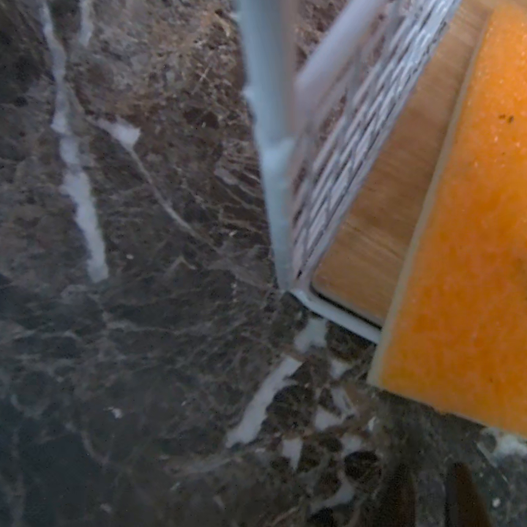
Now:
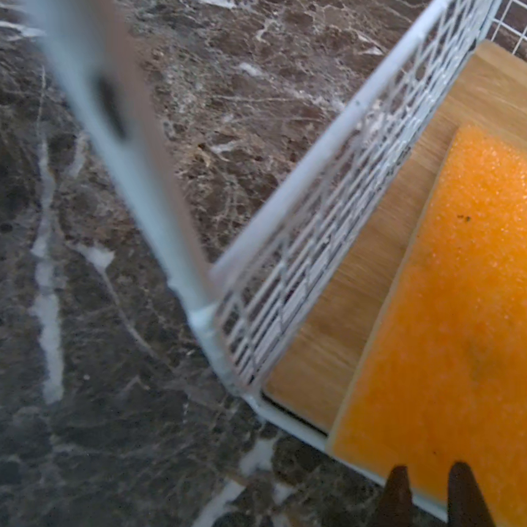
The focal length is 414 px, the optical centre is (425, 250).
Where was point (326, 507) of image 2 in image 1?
hidden
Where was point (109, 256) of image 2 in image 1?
[135, 132]
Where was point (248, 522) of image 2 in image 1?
[308, 394]
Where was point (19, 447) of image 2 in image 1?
[73, 323]
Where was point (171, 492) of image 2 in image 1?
[229, 367]
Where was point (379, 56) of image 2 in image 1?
out of view
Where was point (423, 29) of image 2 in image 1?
out of view
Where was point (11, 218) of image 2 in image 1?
[23, 90]
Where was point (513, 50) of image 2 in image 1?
out of view
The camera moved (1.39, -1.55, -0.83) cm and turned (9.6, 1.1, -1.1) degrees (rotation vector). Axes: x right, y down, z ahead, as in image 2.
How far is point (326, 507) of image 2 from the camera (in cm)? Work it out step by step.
In image 1: hidden, so can't triangulate
Depth by eye ~ 12.5 cm
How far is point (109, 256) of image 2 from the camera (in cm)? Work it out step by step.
In image 1: (135, 132)
Lens distortion: small, but non-square pixels can throw off triangulation
Depth by eye ~ 13.5 cm
